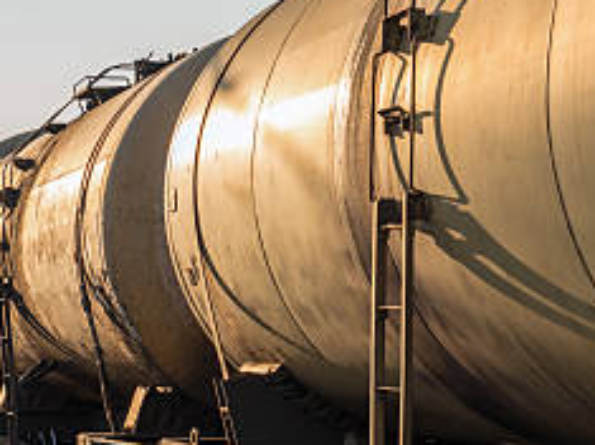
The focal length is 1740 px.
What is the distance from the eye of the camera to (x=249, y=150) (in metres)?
9.95

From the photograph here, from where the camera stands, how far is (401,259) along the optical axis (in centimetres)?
788

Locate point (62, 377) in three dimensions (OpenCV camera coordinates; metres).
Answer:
(-2.32, 1.54, 17.40)

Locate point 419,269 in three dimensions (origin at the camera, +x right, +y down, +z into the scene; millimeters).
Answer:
(548, 211, 7861)

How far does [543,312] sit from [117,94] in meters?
9.88

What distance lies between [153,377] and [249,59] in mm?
3828

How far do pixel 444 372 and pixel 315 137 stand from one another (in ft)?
4.88

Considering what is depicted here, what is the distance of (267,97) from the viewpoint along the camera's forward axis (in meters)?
9.85

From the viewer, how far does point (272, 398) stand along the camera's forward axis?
1047 centimetres

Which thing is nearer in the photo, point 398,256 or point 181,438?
point 398,256

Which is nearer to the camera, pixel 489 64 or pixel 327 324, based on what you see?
pixel 489 64

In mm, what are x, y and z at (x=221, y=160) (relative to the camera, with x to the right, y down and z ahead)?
(-450, -368, 10457)

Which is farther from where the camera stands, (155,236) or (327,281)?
(155,236)

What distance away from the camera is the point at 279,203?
945 cm

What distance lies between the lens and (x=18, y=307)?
17.2m

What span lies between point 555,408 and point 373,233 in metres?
1.20

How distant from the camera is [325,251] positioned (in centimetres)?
887

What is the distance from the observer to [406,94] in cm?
771

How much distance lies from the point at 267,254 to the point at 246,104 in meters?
1.00

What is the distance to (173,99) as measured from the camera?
1348cm

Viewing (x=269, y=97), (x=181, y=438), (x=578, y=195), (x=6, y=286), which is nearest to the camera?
(x=578, y=195)

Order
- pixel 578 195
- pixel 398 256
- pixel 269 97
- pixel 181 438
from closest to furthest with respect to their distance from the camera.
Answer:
pixel 578 195
pixel 398 256
pixel 269 97
pixel 181 438

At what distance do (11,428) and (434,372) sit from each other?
10.3 m
